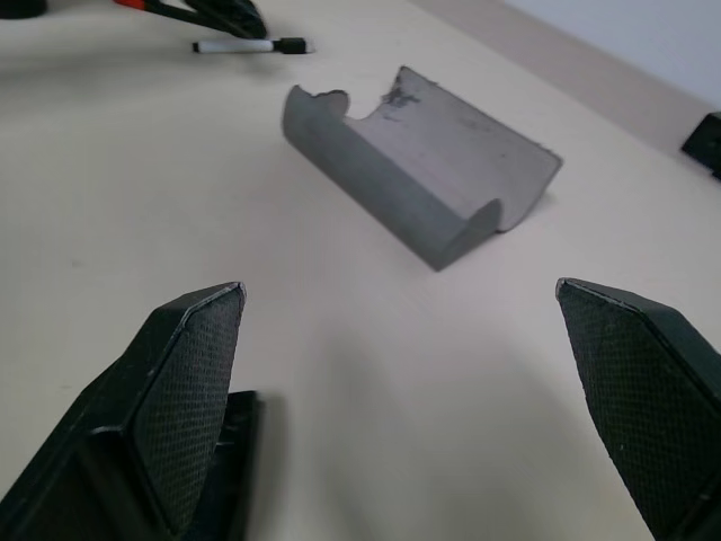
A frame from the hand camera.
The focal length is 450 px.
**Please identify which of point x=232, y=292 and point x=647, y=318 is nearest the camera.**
Point x=647, y=318.

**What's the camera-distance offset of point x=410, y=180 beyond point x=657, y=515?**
About 18.3 centimetres.

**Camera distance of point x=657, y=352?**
About 6.7 centimetres.

